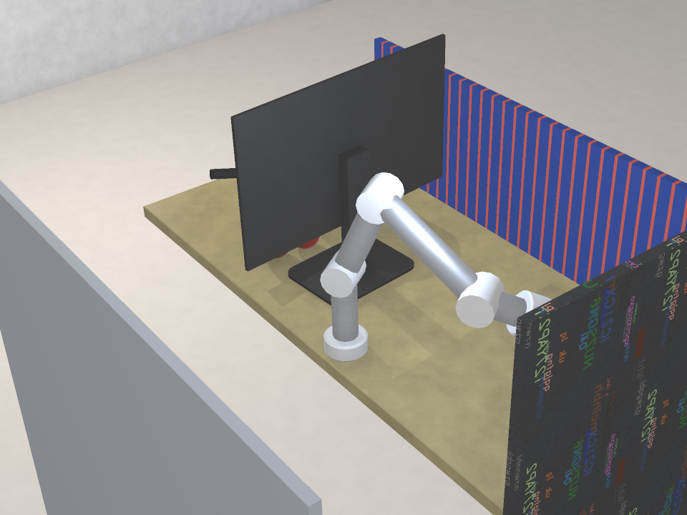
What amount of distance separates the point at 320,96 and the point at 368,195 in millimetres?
279

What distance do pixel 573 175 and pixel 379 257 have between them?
437 mm

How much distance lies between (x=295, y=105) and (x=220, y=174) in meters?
0.417

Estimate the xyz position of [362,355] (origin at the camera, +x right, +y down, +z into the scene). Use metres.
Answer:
(0.034, 0.179, 2.012)

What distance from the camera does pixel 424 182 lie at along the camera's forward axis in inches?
89.89

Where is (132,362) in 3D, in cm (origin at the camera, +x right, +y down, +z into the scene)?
(-32.7, 16.3, 171.7)

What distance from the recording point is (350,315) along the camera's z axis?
1.968 m

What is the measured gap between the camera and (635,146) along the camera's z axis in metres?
4.300

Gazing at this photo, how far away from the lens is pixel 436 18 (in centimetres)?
545.4

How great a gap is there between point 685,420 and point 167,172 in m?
2.745

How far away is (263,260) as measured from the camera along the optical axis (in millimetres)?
2059

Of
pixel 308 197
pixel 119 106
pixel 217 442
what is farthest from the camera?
pixel 119 106

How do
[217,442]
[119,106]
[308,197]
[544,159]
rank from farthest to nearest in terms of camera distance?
[119,106], [544,159], [308,197], [217,442]

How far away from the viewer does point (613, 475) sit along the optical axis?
5.925 ft

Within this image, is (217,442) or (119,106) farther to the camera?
(119,106)

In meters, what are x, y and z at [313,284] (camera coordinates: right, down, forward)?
(-0.060, 0.053, 2.195)

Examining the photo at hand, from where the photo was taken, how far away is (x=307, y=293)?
2187 millimetres

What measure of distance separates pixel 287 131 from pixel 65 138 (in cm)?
275.1

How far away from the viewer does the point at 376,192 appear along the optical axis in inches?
70.28

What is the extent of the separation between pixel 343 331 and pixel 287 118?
1.288 feet

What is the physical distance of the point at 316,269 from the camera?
88.15 inches

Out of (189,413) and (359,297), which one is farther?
(359,297)
